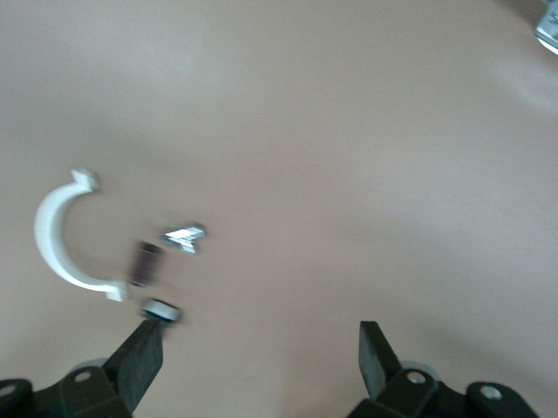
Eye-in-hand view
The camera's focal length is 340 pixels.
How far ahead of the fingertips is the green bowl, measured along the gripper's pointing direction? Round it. Not in frame.
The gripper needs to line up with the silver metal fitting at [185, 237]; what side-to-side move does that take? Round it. Left 13 cm.
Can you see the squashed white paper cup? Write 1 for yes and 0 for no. 0
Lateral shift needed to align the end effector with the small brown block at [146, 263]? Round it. Left 19 cm.
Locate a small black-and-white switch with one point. [161, 310]
